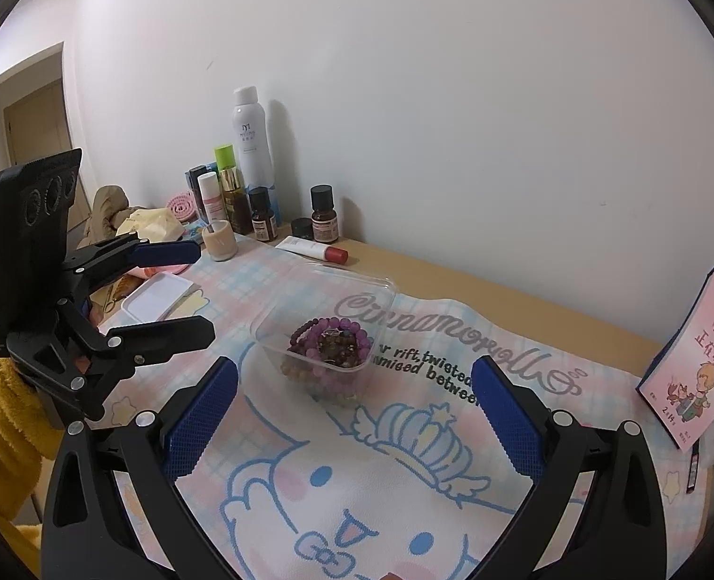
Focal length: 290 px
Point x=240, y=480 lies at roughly 0.172 meters from the camera.
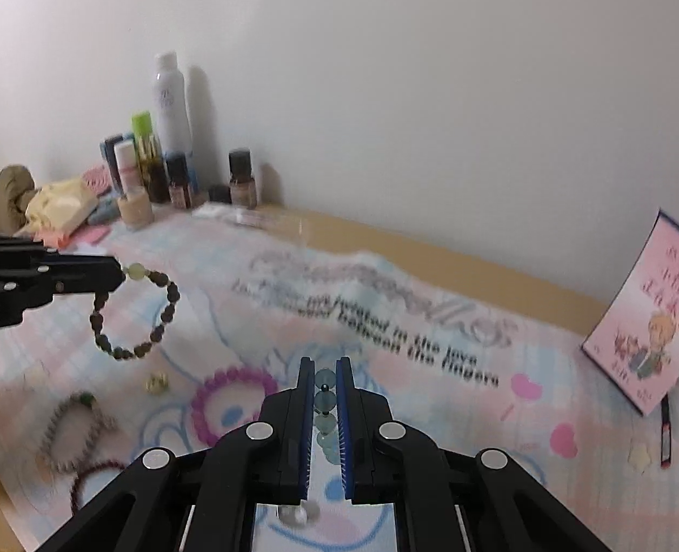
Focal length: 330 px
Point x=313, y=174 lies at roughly 0.436 meters from the camera.
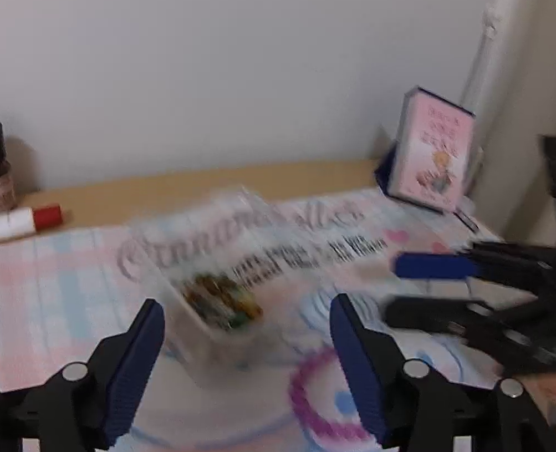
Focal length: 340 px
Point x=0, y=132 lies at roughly 0.205 meters from the camera.
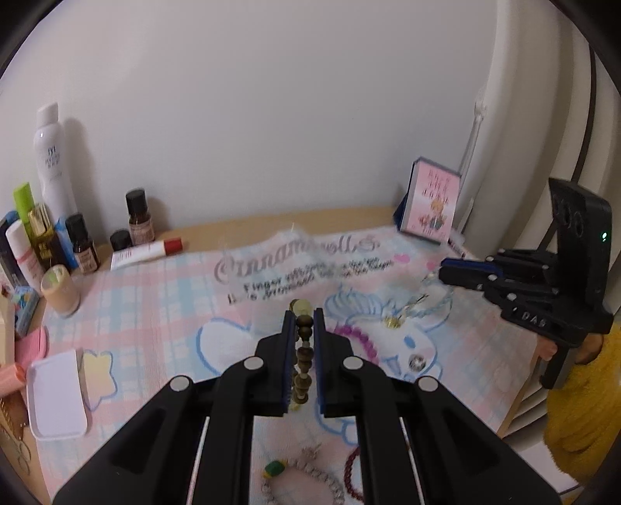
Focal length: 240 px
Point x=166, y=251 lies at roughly 0.288 meters from the camera.
